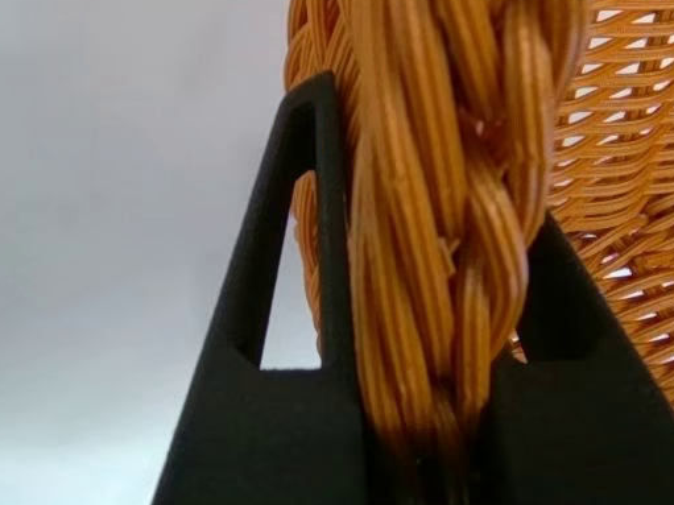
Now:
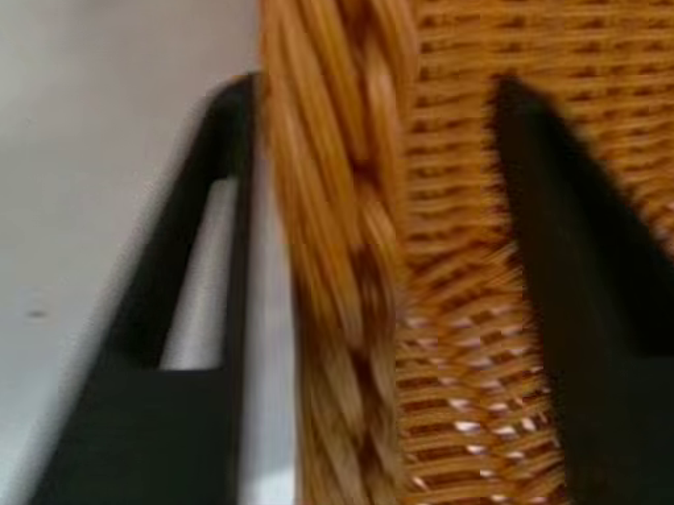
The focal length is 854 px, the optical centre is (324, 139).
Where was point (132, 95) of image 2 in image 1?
[158, 68]
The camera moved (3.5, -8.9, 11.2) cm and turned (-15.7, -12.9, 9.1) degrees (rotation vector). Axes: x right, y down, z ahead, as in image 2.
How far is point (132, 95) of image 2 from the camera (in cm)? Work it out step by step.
Match in image 1: (158, 68)
Lens distortion: small
Corrected for the turn = (158, 68) rotated by (15.7, 12.9, -9.1) degrees = (320, -162)
Parallax in y = -162 - 95 = -257 px
Pixels from centre = -162 - 139 = -301 px
Depth = (focal length · move down - pixels from centre · move ahead) / parallax = (854 · (-8.9) - (-301) · 11.2) / (-257) = (-7600.6 - (-3371.2)) / (-257) = -4229.4 / (-257) = 16.5 cm
